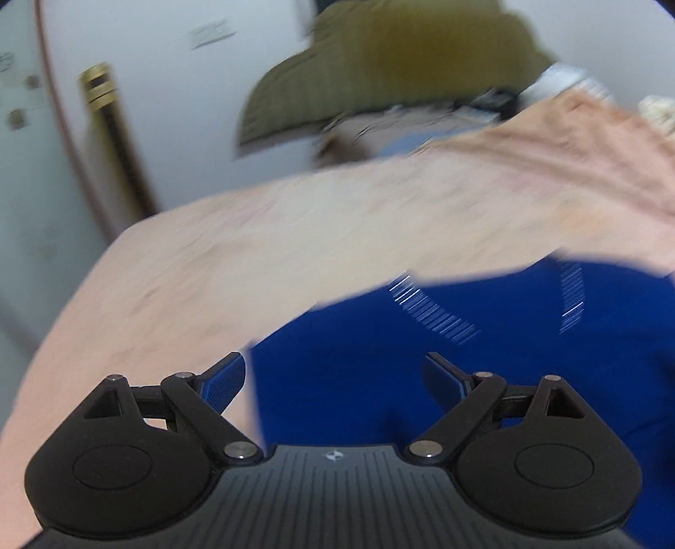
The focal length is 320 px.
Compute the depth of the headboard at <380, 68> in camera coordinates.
115.4 centimeters
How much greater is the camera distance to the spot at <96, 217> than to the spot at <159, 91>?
16.2 centimeters
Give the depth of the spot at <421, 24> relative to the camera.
105.8 centimeters
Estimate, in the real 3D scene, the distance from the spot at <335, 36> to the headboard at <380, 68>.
24.6 centimeters
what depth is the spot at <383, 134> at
90.0 centimeters
